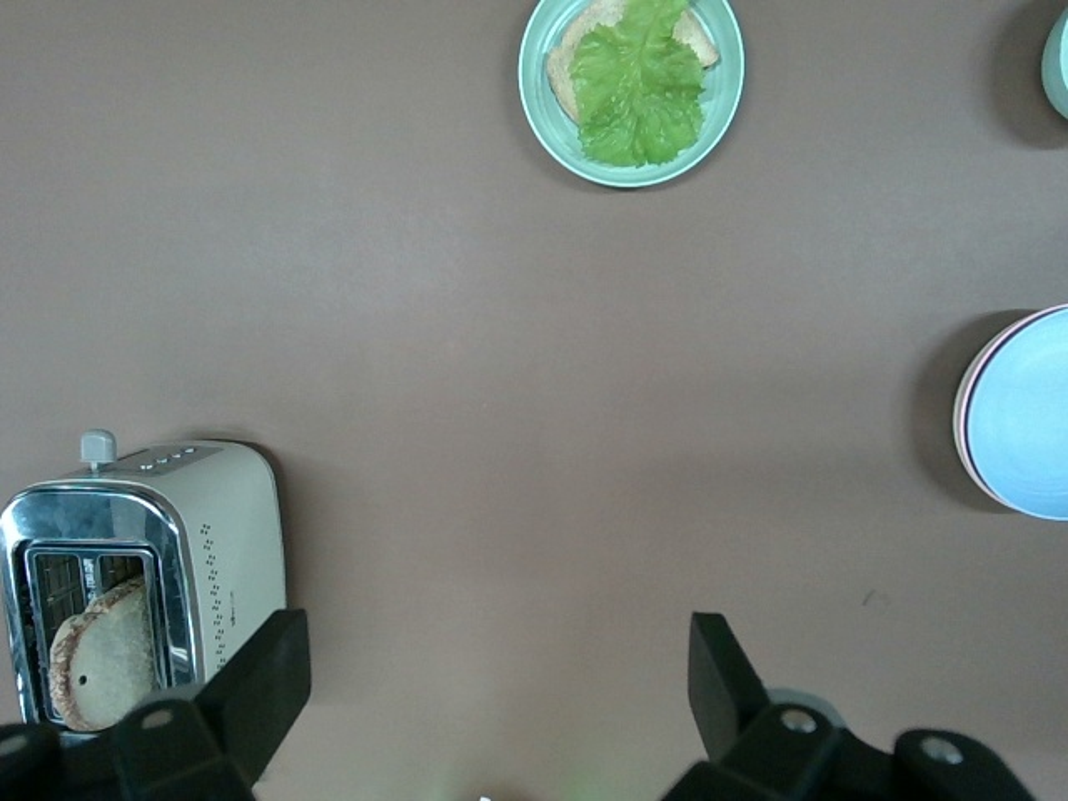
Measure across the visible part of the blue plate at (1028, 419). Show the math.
Actual size: about 16.6 cm
Opposite edges: (1010, 326), (1010, 508)
Size in pixels = 508 - 326 = 182 px
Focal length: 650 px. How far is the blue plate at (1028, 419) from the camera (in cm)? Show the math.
Depth = focal length * actual size / size in pixels = 650 * 16.6 / 182 = 59.3 cm
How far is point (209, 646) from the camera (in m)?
0.519
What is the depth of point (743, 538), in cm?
63.7
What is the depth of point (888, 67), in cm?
55.9
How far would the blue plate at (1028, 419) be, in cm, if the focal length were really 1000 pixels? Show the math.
Depth = focal length * actual size / size in pixels = 1000 * 16.6 / 182 = 91.2 cm
